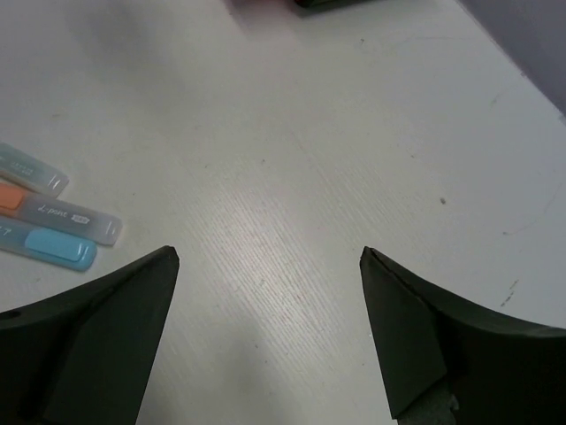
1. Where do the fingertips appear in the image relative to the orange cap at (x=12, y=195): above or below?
Below.
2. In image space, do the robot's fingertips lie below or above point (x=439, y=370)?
Above.
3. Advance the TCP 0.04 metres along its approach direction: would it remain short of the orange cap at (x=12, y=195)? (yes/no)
Yes
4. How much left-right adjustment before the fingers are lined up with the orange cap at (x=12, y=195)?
20 centimetres left.
